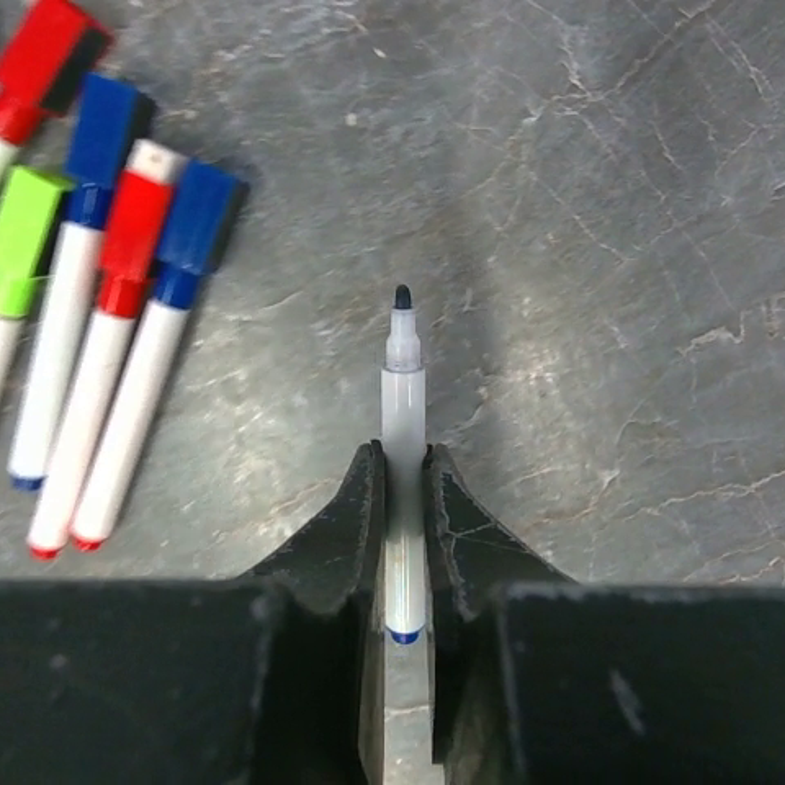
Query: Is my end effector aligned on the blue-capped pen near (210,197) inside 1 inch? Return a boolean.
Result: false
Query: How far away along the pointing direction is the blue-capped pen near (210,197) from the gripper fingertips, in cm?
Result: I'd say 4.3 centimeters.
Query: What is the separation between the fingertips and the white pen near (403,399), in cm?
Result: Close to 2.7 centimeters.
